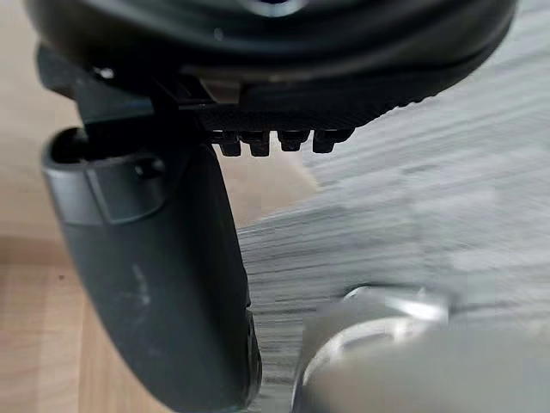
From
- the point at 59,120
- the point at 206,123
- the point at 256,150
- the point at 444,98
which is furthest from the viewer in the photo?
the point at 444,98

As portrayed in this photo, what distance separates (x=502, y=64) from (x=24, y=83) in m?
0.787

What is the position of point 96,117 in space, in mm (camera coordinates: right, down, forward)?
(-35, -18, 50)

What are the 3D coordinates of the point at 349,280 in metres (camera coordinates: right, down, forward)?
(0.156, 0.159, 0.582)

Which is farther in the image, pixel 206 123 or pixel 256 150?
pixel 256 150

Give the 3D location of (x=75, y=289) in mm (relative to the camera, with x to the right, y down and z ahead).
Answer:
(-572, 225, 725)

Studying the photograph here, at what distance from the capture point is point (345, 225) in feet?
2.008

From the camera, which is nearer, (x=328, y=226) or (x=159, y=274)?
(x=159, y=274)

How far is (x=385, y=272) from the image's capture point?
1.825 ft

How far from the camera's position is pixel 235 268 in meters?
0.066

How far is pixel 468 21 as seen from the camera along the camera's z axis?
4.8 cm

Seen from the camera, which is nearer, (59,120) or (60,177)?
(60,177)

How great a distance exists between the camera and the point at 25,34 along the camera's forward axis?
17.3cm

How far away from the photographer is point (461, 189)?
1.746ft

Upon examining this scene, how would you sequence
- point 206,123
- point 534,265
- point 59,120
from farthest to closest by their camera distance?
1. point 534,265
2. point 59,120
3. point 206,123

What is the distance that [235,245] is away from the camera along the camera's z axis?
6.9 cm

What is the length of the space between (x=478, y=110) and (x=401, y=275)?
0.385 meters

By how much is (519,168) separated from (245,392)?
653 millimetres

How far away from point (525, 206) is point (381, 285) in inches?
11.96

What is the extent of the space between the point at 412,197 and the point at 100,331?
85.4cm

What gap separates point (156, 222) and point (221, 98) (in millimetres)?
30

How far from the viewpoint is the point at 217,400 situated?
0.218 feet

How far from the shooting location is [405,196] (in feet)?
1.878
